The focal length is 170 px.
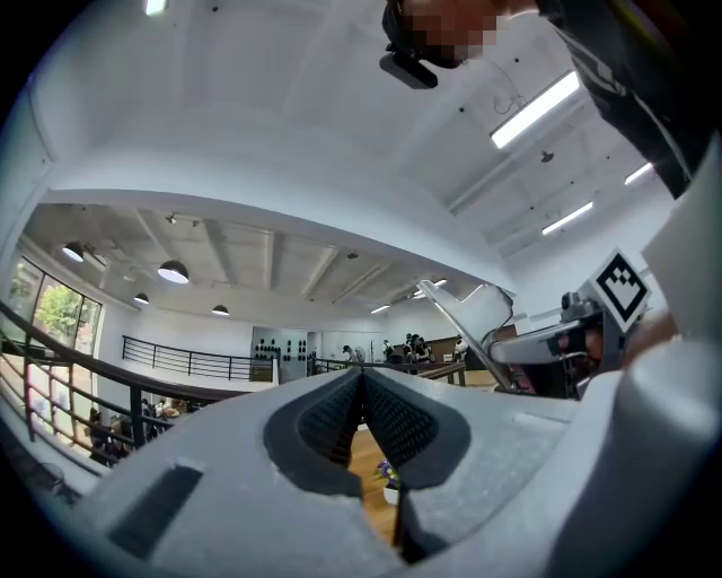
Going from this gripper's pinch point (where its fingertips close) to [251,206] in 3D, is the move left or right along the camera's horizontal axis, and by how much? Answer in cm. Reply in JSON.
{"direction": "left", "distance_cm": 80.3}

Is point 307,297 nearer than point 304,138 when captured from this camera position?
No

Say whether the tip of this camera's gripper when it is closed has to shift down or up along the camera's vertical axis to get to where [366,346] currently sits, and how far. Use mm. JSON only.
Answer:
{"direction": "down", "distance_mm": 2092}

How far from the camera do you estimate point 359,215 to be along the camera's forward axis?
1.545 meters

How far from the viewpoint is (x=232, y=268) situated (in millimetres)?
4532

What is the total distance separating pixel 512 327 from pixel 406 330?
3.347m

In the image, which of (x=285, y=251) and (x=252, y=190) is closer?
(x=252, y=190)

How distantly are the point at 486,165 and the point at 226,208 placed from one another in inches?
138.50

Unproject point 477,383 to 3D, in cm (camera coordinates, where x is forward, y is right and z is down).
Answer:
(151.5, 127.4, 107.3)

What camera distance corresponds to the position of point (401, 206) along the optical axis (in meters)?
2.002

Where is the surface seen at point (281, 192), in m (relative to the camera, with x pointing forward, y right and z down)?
(1.206, -0.651, -0.758)

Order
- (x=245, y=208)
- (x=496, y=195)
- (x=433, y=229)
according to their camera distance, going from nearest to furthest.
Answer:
(x=245, y=208)
(x=433, y=229)
(x=496, y=195)

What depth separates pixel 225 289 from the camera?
16.821ft

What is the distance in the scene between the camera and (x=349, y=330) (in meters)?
6.055

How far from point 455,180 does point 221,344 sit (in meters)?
7.989

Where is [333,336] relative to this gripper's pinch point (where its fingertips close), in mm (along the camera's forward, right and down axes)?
(5677, -1008, 1737)

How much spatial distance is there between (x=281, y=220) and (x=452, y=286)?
16.934 ft

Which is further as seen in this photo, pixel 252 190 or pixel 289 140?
pixel 289 140

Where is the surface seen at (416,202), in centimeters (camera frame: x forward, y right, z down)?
(226.8, 79.6, -121.1)

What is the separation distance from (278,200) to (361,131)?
1691mm

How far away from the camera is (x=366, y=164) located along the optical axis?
202.3 cm

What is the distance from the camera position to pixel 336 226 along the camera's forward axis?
1348mm

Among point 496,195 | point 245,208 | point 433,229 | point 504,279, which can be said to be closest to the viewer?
point 245,208

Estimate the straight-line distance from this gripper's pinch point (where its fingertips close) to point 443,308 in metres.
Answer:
0.138

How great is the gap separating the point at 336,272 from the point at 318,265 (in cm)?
60.4

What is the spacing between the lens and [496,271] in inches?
121.98

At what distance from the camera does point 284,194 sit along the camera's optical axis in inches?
47.75
